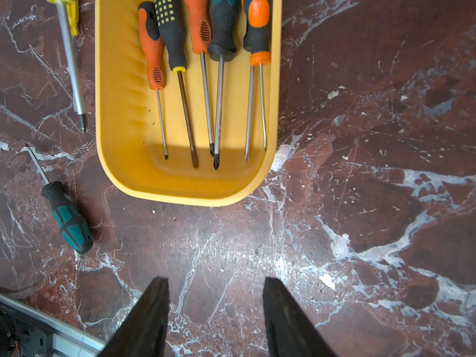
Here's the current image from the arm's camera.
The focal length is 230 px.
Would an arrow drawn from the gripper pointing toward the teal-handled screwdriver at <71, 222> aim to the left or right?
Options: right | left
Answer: left
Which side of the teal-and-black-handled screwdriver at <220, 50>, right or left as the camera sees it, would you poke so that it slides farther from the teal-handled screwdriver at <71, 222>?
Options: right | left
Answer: left
